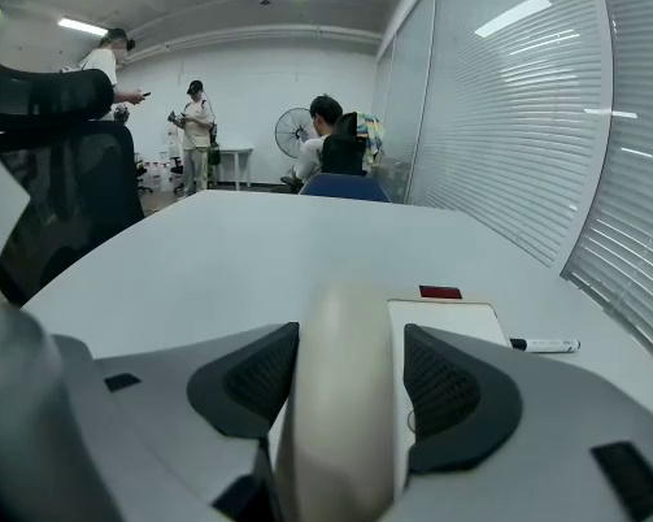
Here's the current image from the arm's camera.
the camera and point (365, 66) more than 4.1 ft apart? yes
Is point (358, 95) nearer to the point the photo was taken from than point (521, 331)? no
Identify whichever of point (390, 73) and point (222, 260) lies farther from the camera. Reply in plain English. Point (390, 73), by depth.
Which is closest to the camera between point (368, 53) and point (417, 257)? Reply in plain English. point (417, 257)
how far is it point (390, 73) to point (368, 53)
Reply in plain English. Roughly 4.4 ft.
